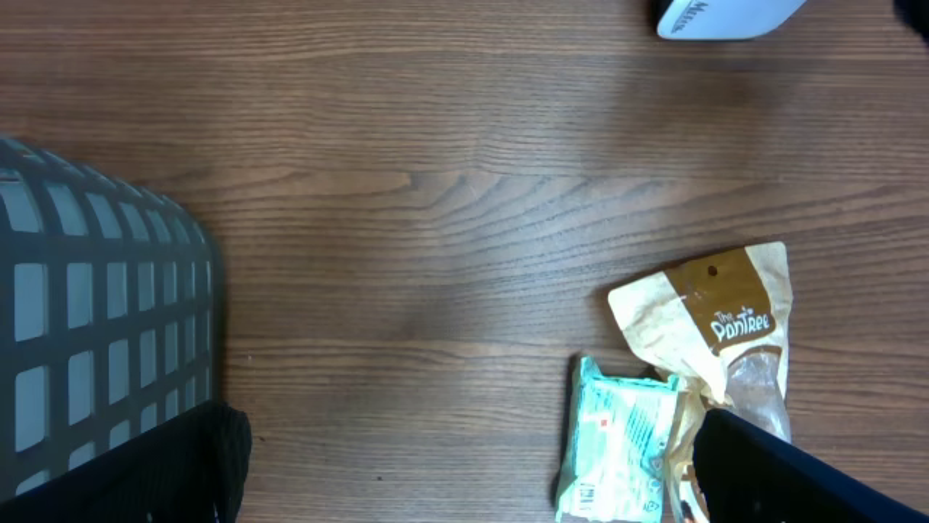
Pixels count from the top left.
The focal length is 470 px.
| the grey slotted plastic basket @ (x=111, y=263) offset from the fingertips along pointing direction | 104 mm |
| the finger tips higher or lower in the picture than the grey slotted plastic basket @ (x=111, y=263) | lower |
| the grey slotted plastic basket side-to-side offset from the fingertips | left: 148 mm |
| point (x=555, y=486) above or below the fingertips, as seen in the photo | below |
